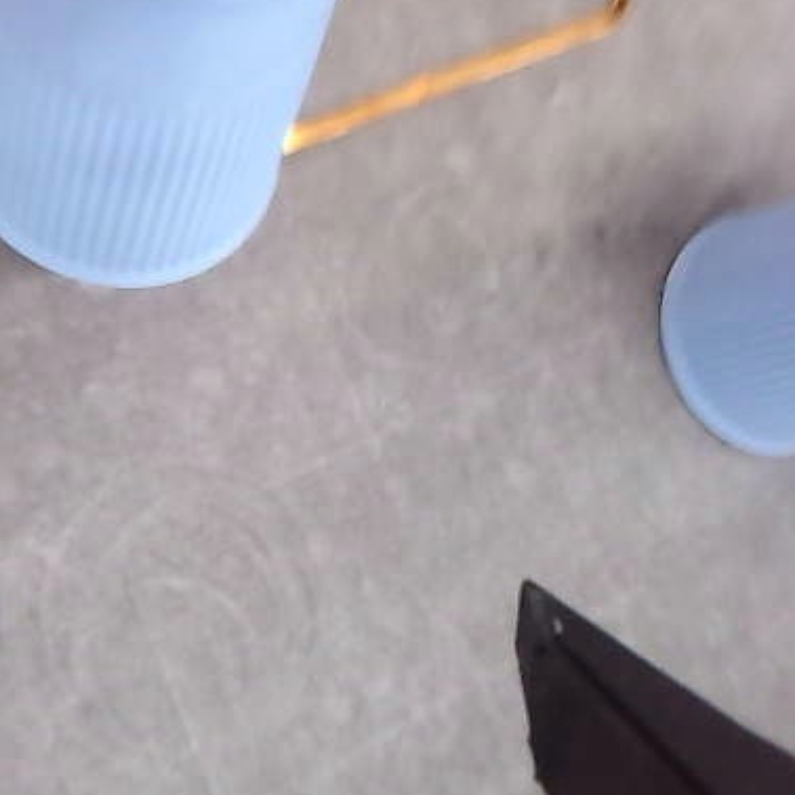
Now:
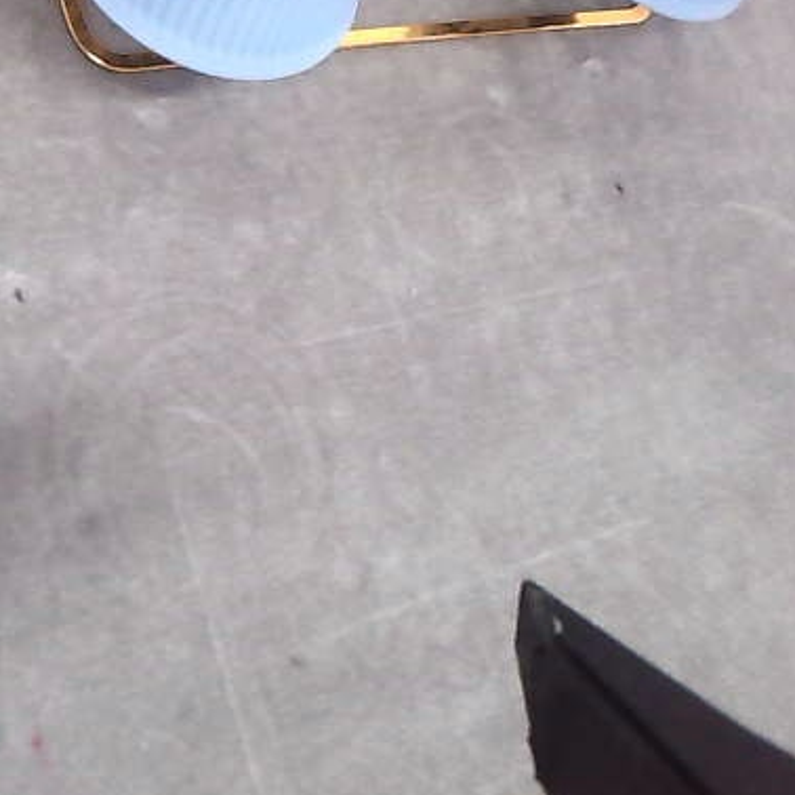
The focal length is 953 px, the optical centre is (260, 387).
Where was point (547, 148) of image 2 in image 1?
[516, 209]
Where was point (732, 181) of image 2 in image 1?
[727, 194]
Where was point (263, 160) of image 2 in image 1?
[215, 300]
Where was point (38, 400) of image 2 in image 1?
[23, 603]
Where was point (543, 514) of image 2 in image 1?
hidden
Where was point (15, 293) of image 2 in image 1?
out of view
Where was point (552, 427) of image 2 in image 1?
[538, 514]
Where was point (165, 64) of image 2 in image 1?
hidden
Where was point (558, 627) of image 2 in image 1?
on the gripper
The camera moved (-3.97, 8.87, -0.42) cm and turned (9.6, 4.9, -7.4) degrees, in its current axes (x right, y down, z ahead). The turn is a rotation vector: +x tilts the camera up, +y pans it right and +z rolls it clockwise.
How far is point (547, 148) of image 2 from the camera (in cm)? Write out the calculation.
Same point in image 1: (516, 209)
Lens distortion: small
Corrected for the turn = (516, 209) rotated by (-9.6, -4.9, 7.4) degrees = (437, 400)
Shift in y = 400 - 148 = 252 px
Pixels from centre = 400 - 387 = 13 px
Depth = (focal length * move down - pixels from centre * move ahead) / shift = (953 * 8.87 - 13 * (-0.42)) / 252 = (8453.11 - (-5.46)) / 252 = 8458.57 / 252 = 33.6 cm
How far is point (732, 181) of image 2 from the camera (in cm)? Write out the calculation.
Same point in image 1: (727, 194)
Lens distortion: small
Corrected for the turn = (727, 194) rotated by (-9.6, -4.9, 7.4) degrees = (634, 413)
Shift in y = 413 - 181 = 232 px
Pixels from centre = 413 - 387 = 26 px
Depth = (focal length * move down - pixels from centre * move ahead) / shift = (953 * 8.87 - 26 * (-0.42)) / 232 = (8453.11 - (-10.92)) / 232 = 8464.03 / 232 = 36.5 cm
